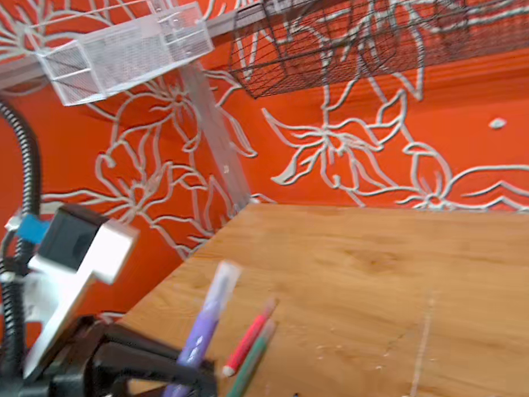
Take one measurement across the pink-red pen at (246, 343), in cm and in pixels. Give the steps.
Actual size ≈ 13.6 cm
Edge pixels: (225, 376), (276, 299)
Size in pixels = √((276 - 225)² + (376 - 299)²) = 92 px
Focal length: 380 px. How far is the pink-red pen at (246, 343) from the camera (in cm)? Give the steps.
Distance from the camera = focal length · actual size / size in pixels = 380 · 13.6 / 92 = 56.2 cm
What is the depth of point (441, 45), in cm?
58.4
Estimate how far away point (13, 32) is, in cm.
62.1
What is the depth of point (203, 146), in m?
0.935
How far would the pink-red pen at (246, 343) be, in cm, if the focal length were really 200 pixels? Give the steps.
Distance from the camera = focal length · actual size / size in pixels = 200 · 13.6 / 92 = 29.6 cm
